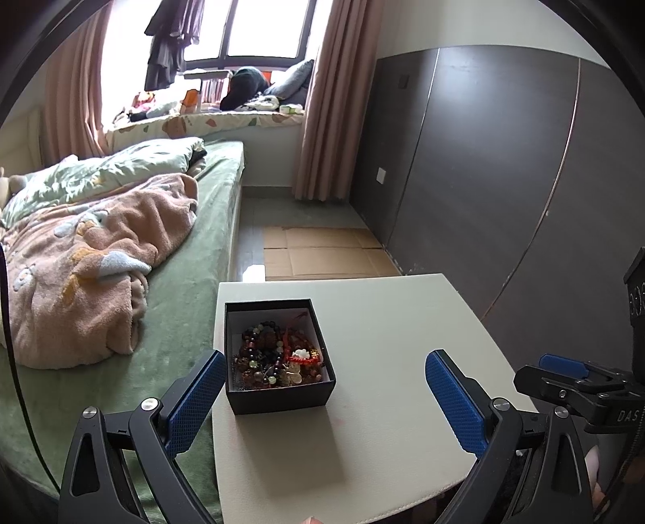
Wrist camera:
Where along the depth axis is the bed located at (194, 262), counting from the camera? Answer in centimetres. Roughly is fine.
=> approximately 40 centimetres
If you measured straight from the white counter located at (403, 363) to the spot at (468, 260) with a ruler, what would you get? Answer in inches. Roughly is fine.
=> approximately 26 inches
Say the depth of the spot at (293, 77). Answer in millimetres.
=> approximately 1392 millimetres
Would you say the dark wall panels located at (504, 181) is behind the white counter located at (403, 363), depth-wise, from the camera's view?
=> yes
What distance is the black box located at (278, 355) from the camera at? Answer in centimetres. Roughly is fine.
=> approximately 27 centimetres
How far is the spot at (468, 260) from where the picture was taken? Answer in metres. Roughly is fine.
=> approximately 0.80 metres
